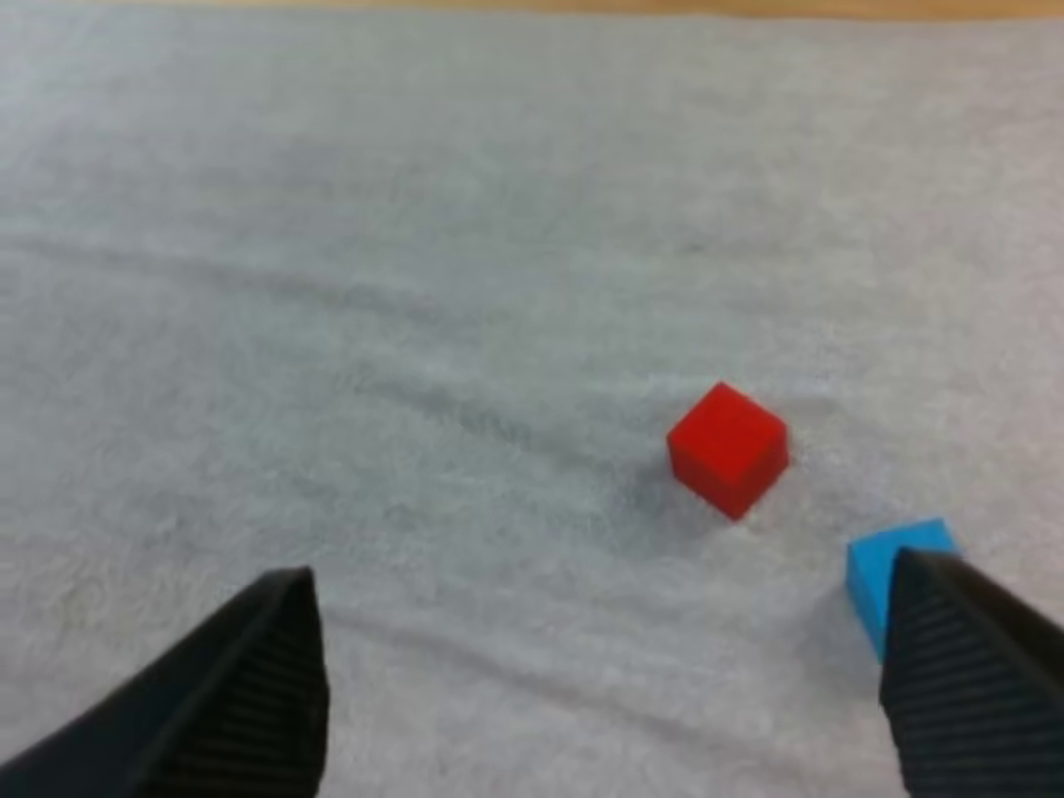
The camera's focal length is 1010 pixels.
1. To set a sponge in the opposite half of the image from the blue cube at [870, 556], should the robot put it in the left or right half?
left
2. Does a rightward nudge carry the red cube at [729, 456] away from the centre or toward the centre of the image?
away from the centre
